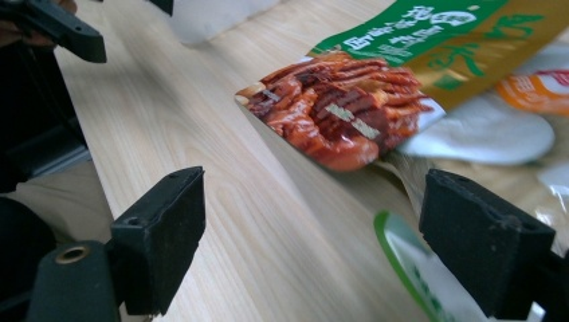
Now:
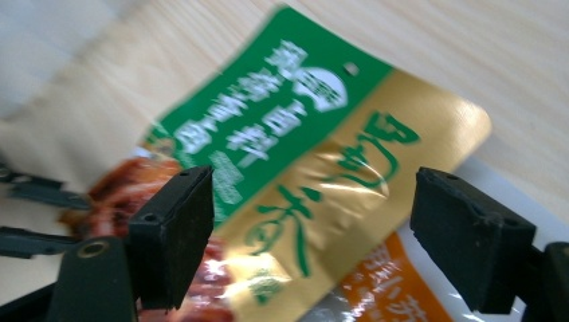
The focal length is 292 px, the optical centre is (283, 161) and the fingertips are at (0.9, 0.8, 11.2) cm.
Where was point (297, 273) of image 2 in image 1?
[472, 75]
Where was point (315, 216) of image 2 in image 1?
[477, 53]
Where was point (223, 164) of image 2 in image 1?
[388, 48]
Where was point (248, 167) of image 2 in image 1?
[411, 45]
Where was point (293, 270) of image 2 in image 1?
[469, 74]
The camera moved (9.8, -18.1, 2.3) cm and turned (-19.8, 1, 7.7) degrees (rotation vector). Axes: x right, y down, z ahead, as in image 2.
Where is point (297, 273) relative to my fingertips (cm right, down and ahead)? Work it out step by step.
Same point in image 1: (472, 75)
Lens distortion: small
Corrected for the turn = (472, 75) rotated by (19.8, -1, -7.7) degrees = (480, -82)
Shift in y = -82 - 273 = -355 px
Pixels from centre = -82 - 161 = -243 px
Depth = (focal length * move down - pixels from centre * move ahead) / shift = (292 * (-18.1) - (-243) * 2.3) / (-355) = (-5285.2 - (-558.9)) / (-355) = -4726.3 / (-355) = 13.3 cm
Right of the camera = (x - centre x) * depth / focal length = (297 - 283) * 13.3 / 292 = 0.6 cm
Down from the camera = (y - centre y) * depth / focal length = (273 - 161) * 13.3 / 292 = 5.1 cm
Offset = (right, down, depth) - fingertips = (0.6, 5.1, 13.3) - (0.9, 0.8, 11.2) = (-0.3, 4.3, 2.1) cm
Would closing now pinch that exact spot? no
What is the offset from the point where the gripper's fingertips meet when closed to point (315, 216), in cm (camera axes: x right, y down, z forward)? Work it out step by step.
Same point in image 1: (477, 53)
Lens distortion: small
Corrected for the turn = (477, 53) rotated by (19.8, -1, -7.7) degrees = (488, -116)
Shift in y = -116 - 216 = -332 px
Pixels from centre = -116 - 161 = -277 px
Depth = (focal length * move down - pixels from centre * move ahead) / shift = (292 * (-18.1) - (-277) * 2.3) / (-332) = (-5285.2 - (-637.1)) / (-332) = -4648.1 / (-332) = 14.0 cm
Right of the camera = (x - centre x) * depth / focal length = (315 - 283) * 14.0 / 292 = 1.5 cm
Down from the camera = (y - centre y) * depth / focal length = (216 - 161) * 14.0 / 292 = 2.6 cm
Offset = (right, down, depth) - fingertips = (1.5, 2.6, 14.0) - (0.9, 0.8, 11.2) = (0.6, 1.8, 2.8) cm
Would closing now pinch that exact spot? no
